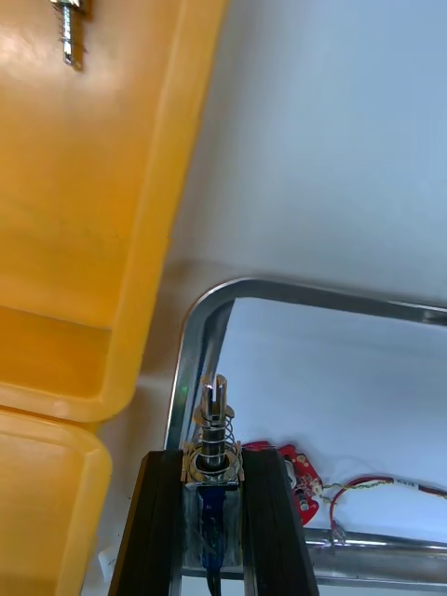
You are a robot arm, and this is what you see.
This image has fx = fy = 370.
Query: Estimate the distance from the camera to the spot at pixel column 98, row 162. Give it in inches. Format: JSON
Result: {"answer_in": 8.1}
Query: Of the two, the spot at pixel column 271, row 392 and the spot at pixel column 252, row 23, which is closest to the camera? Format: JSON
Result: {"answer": "spot at pixel column 252, row 23"}
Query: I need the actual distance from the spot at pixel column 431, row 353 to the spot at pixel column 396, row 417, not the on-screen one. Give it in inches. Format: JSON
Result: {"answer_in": 2.3}
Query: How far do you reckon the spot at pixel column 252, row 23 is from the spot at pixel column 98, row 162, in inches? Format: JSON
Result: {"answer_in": 4.3}
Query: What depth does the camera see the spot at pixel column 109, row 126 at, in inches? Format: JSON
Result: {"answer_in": 7.9}
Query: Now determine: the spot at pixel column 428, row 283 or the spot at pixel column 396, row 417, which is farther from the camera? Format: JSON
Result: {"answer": "spot at pixel column 396, row 417"}
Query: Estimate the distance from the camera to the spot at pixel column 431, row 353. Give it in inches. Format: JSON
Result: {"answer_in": 10.3}
